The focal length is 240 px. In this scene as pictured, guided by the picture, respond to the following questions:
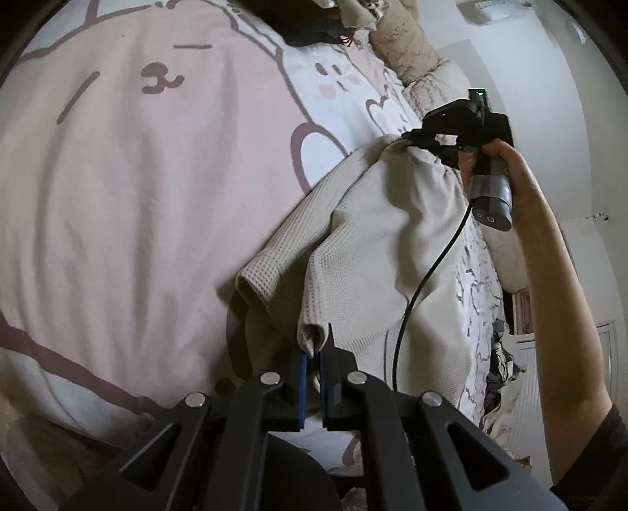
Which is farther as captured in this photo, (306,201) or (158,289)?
(306,201)

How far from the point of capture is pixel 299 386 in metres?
0.074

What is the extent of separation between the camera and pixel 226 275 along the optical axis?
133 millimetres

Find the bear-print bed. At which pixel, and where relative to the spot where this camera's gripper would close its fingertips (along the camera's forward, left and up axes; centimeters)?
(129,189), offset (-3.7, 9.4, 7.7)

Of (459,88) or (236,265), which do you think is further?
(459,88)

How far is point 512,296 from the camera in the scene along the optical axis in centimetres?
122.0

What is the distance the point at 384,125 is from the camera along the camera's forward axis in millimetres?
378

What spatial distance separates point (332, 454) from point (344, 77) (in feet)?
1.758

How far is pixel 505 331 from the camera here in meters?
0.839

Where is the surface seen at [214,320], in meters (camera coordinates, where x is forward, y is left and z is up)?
(0.124, 0.054, -0.027)

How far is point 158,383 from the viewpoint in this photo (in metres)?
0.096

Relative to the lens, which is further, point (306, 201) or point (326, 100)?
point (326, 100)

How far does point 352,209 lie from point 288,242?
0.082 metres

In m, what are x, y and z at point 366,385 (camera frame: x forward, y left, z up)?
(0.072, -0.018, -0.038)

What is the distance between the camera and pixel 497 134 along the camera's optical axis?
0.178 m

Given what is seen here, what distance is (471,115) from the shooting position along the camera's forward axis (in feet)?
0.614

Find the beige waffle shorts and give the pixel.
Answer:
[377, 252]

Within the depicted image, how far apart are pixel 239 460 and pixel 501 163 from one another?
0.309 meters

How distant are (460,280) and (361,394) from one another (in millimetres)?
563
